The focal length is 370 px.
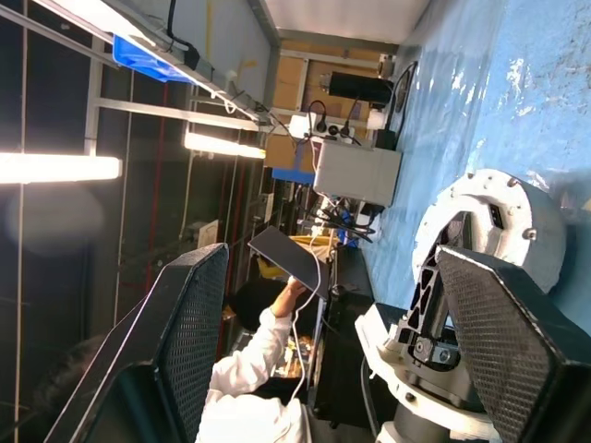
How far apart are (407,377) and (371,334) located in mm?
55

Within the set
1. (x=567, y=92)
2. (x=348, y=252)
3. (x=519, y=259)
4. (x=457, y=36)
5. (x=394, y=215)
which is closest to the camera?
(x=519, y=259)

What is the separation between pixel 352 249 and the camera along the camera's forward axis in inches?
36.59

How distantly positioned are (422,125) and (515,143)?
330 mm

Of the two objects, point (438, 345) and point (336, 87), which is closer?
point (438, 345)

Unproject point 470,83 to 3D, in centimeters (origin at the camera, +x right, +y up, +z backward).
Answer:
(19.4, 15.0, -38.8)

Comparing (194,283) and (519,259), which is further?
(519,259)

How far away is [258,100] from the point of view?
1011mm

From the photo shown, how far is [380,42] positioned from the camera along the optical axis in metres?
1.003

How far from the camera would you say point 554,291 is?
0.191 metres

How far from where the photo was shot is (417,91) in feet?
2.182

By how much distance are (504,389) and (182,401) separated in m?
0.063

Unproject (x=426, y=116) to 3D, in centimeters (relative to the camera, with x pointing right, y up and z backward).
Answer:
(21.3, 16.6, -56.6)

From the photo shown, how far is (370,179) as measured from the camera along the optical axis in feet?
2.278

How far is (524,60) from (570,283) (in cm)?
18.8

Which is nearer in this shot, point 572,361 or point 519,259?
point 572,361

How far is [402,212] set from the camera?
1.986 feet

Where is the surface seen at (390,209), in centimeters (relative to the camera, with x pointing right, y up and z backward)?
(19.6, 2.5, -71.1)

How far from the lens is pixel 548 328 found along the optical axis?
0.064m

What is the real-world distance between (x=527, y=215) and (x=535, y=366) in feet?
0.449

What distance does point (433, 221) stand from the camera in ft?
0.845

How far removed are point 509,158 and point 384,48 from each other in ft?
2.821

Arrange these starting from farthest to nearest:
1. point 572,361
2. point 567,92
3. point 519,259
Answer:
point 567,92 > point 519,259 > point 572,361
